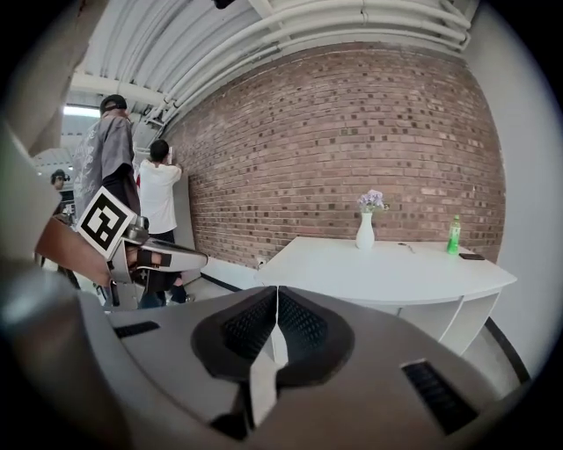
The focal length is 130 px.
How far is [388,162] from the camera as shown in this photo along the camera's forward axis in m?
0.69

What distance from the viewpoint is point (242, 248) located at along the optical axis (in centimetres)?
132.4

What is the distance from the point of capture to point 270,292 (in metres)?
0.10

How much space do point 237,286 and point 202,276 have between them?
671mm

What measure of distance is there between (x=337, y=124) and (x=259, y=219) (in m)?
0.98

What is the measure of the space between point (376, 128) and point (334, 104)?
0.35 metres

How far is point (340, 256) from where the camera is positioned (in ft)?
2.04

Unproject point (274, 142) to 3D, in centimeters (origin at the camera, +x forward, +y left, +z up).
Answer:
(100.2, 4.2, 65.9)

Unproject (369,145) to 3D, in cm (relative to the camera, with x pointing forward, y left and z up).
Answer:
(72.9, -60.1, 52.3)

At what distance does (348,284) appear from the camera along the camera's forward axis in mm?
397

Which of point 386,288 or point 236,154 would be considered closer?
point 386,288

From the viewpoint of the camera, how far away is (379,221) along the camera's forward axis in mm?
782

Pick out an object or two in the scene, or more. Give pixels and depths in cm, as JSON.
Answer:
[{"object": "desk", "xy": [396, 269], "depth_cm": 42.8}]

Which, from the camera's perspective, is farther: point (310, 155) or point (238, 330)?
point (310, 155)

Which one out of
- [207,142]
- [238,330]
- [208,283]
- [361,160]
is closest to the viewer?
[238,330]

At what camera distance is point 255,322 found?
7.2 cm

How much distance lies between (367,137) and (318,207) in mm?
612

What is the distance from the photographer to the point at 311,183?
938 millimetres
